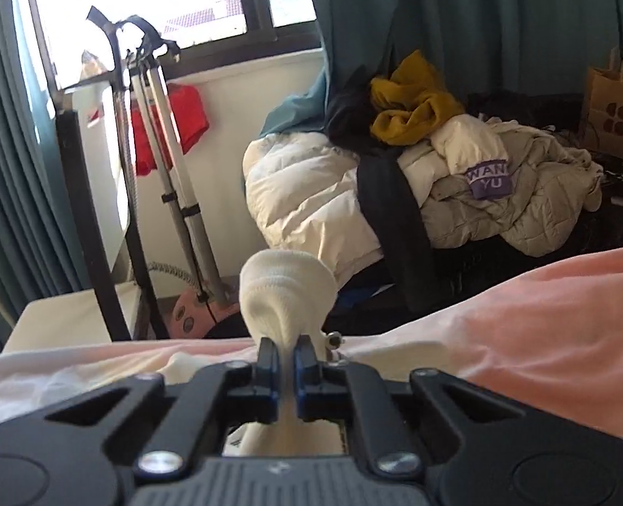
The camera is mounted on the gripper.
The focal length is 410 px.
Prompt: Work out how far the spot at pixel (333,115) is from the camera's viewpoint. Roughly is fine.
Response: Roughly 102 centimeters from the viewpoint.

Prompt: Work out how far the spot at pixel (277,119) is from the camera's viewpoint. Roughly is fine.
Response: Roughly 116 centimeters from the viewpoint.

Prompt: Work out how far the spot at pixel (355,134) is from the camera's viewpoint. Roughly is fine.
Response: Roughly 101 centimeters from the viewpoint.

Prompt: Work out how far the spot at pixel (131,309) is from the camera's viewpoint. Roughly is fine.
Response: Roughly 93 centimeters from the viewpoint.

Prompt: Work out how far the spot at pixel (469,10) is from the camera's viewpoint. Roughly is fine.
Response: Roughly 114 centimeters from the viewpoint.

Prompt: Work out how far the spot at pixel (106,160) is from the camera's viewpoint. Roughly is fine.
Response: Roughly 76 centimeters from the viewpoint.

